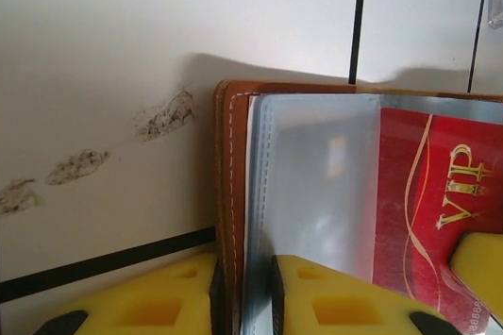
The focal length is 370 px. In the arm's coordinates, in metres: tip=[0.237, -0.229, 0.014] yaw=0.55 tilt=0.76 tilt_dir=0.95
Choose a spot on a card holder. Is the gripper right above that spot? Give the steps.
Card holder: at (234, 181)
Going straight down, the gripper lands at: (248, 271)
Offset right in the picture ≈ -0.007 m
Offset up in the picture ≈ 0.027 m
Picture right, in the arm's axes = (cos(yaw), sin(yaw)) = (cos(0.55), sin(0.55)) = (0.853, 0.523)
Picture up, in the arm's axes = (-sin(yaw), cos(yaw)) = (-0.523, 0.853)
Move = offset right × picture right + offset up × picture up = -0.007 × (0.853, 0.523) + 0.027 × (-0.523, 0.853) = (-0.020, 0.019) m
New position = tip + move = (0.237, -0.229) + (-0.020, 0.019) = (0.217, -0.210) m
Length of the move = √((-0.020)² + 0.019²) = 0.028 m
Lined up (within 0.02 m)? 0.028 ≥ 0.02, so no
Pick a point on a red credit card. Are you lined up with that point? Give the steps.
Red credit card: at (443, 209)
Going straight down, the gripper lands at: (248, 271)
Offset right in the picture ≈ 0.071 m
Offset up in the picture ≈ 0.003 m
Picture right, in the arm's axes = (cos(yaw), sin(yaw)) = (cos(0.55), sin(0.55)) = (0.853, 0.523)
Picture up, in the arm's axes = (-sin(yaw), cos(yaw)) = (-0.523, 0.853)
Move = offset right × picture right + offset up × picture up = 0.071 × (0.853, 0.523) + 0.003 × (-0.523, 0.853) = (0.059, 0.040) m
New position = tip + move = (0.237, -0.229) + (0.059, 0.040) = (0.296, -0.189) m
Length of the move = √(0.059² + 0.040²) = 0.071 m
Lined up (within 0.02 m)? 0.071 ≥ 0.02, so no
